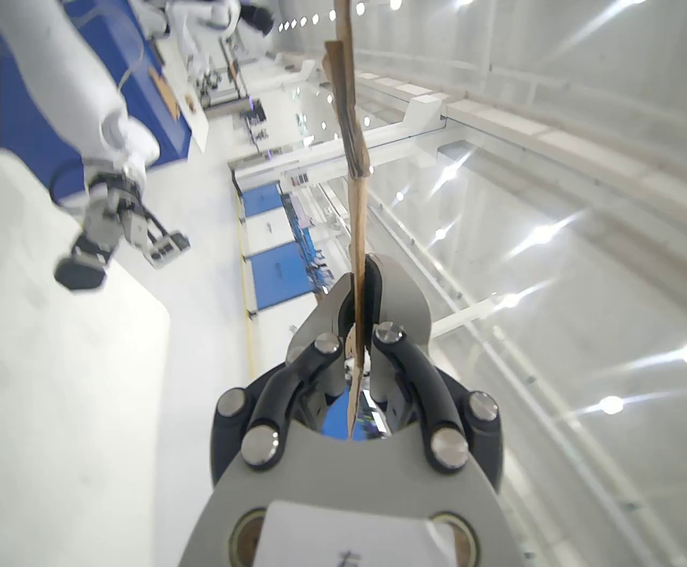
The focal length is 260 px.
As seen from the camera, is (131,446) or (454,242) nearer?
(131,446)

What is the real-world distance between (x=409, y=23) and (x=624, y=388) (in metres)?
6.58

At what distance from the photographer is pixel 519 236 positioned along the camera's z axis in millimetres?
3969

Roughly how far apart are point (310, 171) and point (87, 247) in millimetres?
5700

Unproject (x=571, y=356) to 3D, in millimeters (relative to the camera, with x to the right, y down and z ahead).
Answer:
(3154, 1185, 3632)

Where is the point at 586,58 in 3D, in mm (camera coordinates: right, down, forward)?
(2578, -2379, 2609)

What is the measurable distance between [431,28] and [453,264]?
417.2 centimetres

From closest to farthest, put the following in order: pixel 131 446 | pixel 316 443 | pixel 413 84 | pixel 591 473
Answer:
1. pixel 316 443
2. pixel 131 446
3. pixel 591 473
4. pixel 413 84

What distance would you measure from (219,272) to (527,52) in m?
5.19

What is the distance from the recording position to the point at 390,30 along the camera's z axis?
489.5 cm

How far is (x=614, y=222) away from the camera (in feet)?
9.43

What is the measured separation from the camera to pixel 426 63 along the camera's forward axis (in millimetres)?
4502

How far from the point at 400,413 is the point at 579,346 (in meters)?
4.76

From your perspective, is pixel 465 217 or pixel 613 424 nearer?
pixel 613 424

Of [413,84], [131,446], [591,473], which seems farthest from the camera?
[413,84]

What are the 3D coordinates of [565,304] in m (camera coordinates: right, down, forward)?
(2.992, 0.426, 3.566)

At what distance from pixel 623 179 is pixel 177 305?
14.981 ft

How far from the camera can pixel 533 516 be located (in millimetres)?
4103

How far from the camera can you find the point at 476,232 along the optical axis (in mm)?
4654

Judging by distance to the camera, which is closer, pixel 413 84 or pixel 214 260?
pixel 214 260

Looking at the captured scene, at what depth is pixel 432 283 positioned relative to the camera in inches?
216.02

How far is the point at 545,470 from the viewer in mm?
4033

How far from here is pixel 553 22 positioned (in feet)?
8.89
